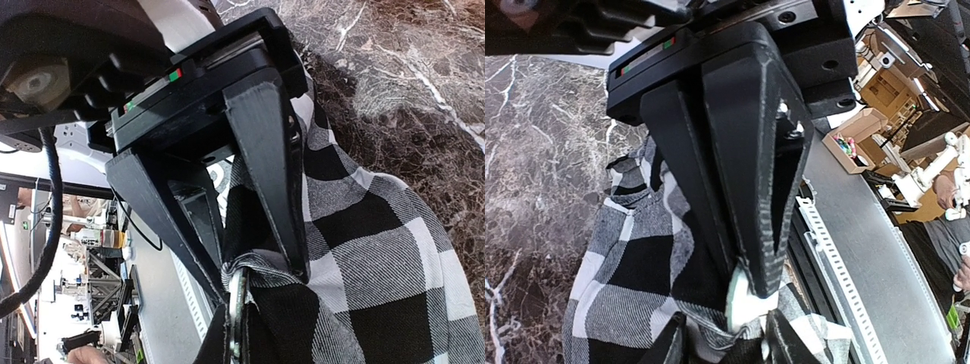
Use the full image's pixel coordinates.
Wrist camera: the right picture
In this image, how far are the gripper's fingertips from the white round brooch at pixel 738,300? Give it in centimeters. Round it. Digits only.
2
